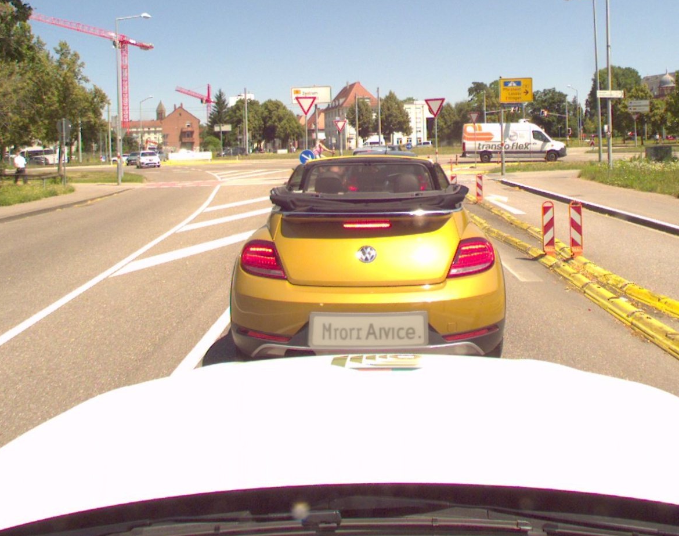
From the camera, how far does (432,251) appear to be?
3440 millimetres

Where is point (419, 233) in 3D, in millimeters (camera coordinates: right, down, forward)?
(514, -229, 3566)

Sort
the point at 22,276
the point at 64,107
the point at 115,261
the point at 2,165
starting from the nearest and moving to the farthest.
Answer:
the point at 22,276 < the point at 115,261 < the point at 2,165 < the point at 64,107

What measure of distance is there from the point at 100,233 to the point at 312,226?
9094mm

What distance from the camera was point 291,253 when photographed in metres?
3.56

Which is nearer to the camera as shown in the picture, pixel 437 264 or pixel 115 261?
pixel 437 264

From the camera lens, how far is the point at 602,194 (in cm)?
1425

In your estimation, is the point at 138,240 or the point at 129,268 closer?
the point at 129,268

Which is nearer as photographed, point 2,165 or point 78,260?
point 78,260

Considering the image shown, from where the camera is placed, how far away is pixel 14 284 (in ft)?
23.5

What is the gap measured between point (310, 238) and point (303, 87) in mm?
22523

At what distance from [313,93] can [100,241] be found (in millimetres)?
16329

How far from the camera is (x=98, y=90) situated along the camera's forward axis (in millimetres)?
35192

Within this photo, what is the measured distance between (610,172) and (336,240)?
16872mm

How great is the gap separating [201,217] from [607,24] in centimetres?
1603

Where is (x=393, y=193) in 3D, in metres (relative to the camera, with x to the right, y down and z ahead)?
(0.39, -0.53, 3.92)

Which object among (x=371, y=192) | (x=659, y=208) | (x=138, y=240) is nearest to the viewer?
(x=371, y=192)

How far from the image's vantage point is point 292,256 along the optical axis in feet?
11.5

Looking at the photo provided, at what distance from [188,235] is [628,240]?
7.33 meters

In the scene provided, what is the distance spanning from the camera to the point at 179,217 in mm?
13507

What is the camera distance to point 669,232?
9113 millimetres

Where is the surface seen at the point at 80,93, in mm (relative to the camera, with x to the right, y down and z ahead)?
(-16380, -10965, 35122)

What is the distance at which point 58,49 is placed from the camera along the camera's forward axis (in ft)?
115
